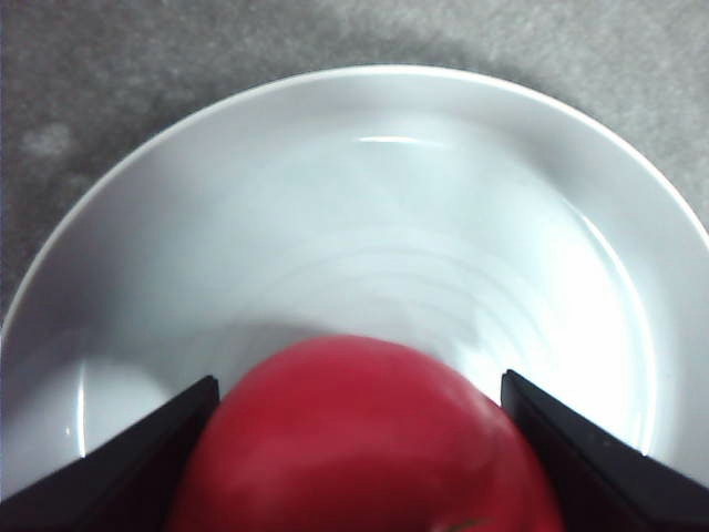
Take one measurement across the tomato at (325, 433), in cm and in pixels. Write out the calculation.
Actual size ≈ 5.9 cm
Edge pixels: (203, 433), (520, 433)
Size in pixels = 520 − 203 = 317 px
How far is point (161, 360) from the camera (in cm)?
12.9
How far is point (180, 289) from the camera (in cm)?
12.6
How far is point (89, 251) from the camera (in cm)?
11.4
